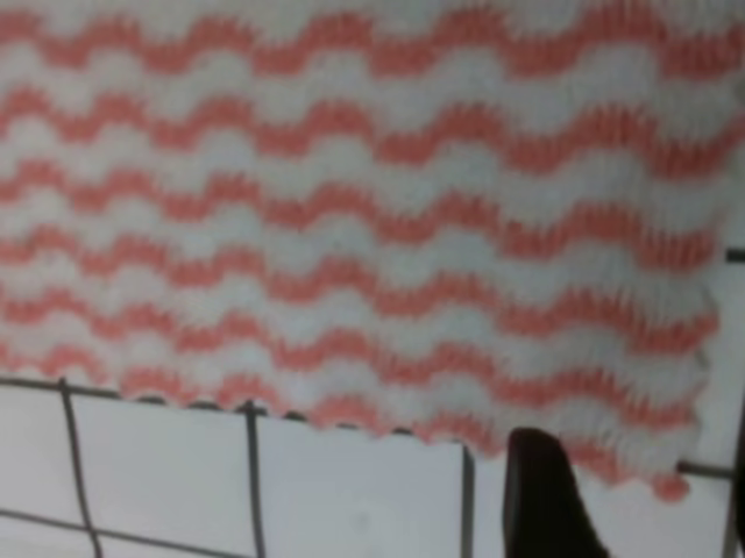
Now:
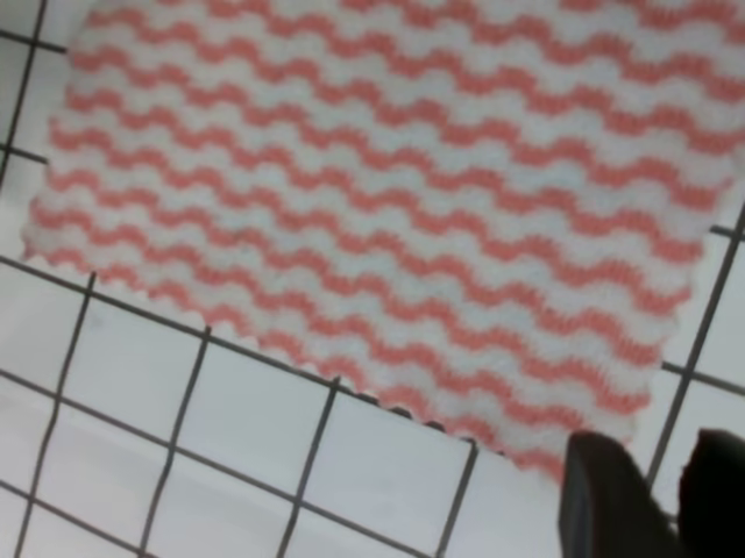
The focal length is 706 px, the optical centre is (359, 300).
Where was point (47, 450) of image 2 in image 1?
out of view
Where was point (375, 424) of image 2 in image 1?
[321, 449]
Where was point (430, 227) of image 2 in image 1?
[284, 145]
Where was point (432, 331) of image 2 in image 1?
[347, 306]
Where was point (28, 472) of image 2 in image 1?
out of view
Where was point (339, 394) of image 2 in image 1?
[259, 421]
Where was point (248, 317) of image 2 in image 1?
[95, 355]
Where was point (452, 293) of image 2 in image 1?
[355, 241]
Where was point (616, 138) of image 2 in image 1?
out of view
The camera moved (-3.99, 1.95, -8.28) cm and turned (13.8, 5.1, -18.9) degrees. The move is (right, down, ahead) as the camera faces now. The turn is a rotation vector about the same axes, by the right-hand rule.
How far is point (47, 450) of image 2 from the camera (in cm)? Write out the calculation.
Match in image 1: out of view, so can't triangulate
Depth ~ 24.9 cm
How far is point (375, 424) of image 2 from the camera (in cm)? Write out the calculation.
Match in image 1: (321, 449)
Lens distortion: small
With the camera's turn undone = (321, 449) rotated by (-13.8, -5.1, 18.9) degrees = (172, 606)
Disparity in x = 172 - 375 = -203 px
Pixels from centre = 172 - 359 = -187 px
Depth = (focal length * move right - pixels from centre * move ahead) / disparity = (706 * (-3.99) - (-187) * (-8.28)) / (-203) = (-2816.94 - 1548.36) / (-203) = -4365.3 / (-203) = 21.5 cm
